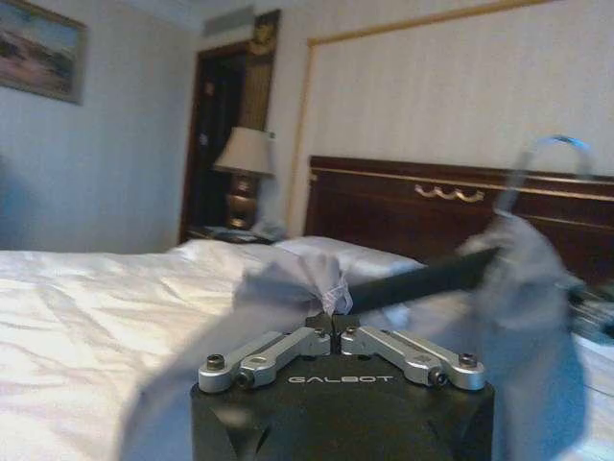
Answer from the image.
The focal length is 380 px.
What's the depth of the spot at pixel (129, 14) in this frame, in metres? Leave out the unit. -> 3.2
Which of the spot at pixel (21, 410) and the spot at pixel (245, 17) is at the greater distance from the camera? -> spot at pixel (245, 17)
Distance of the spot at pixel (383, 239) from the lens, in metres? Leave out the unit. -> 2.2
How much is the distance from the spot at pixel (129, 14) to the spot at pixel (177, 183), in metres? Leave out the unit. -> 1.5
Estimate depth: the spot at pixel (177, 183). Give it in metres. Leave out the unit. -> 3.8
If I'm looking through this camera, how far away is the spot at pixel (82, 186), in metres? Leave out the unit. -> 3.2
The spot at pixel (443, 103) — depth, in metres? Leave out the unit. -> 2.0
